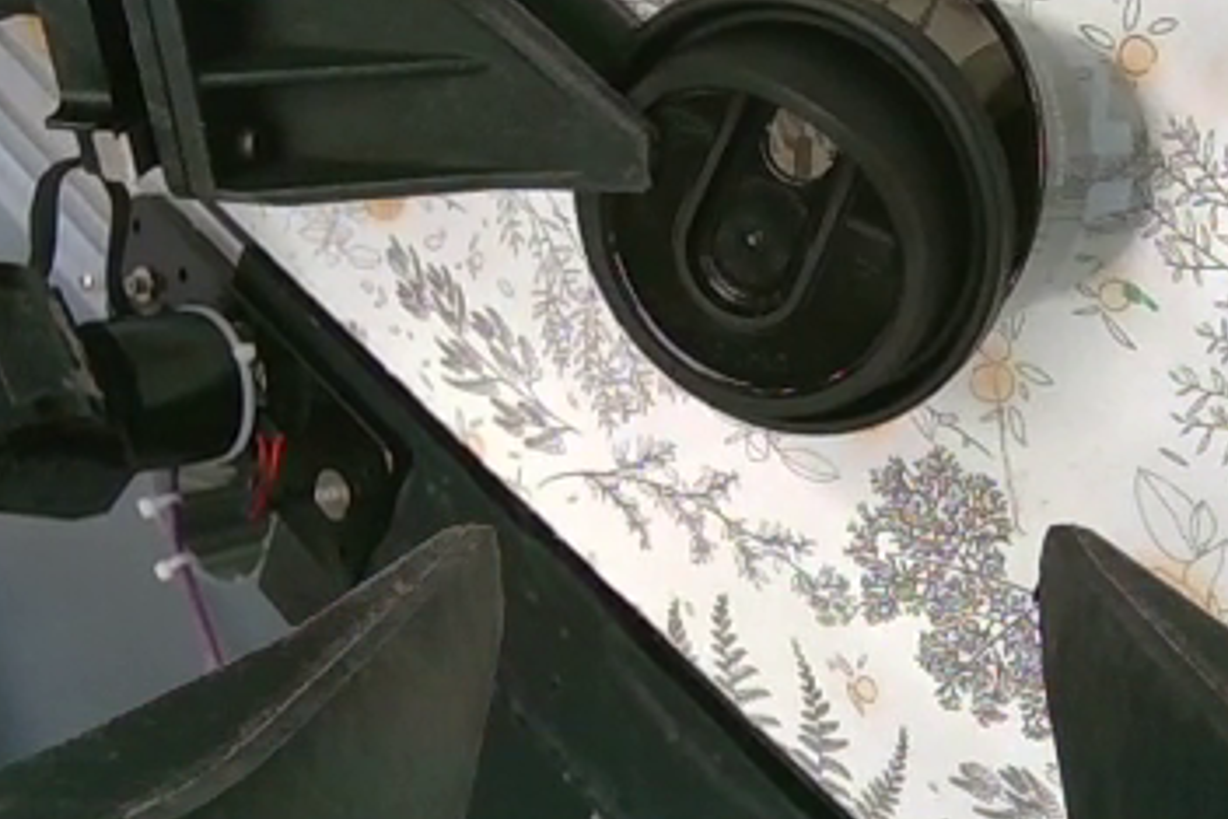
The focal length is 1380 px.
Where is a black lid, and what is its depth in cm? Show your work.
Pixel: (813, 260)
Endpoints: (727, 409), (882, 11)
Size in pixels = √((882 - 727)² + (409 - 11)²) = 427 px
Physical size ≈ 8.1 cm
Depth = focal length · physical size / size in pixels = 1380 · 8.1 / 427 = 26.2 cm
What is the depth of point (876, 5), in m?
0.242
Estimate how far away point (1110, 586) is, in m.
0.123
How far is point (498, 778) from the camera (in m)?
0.510
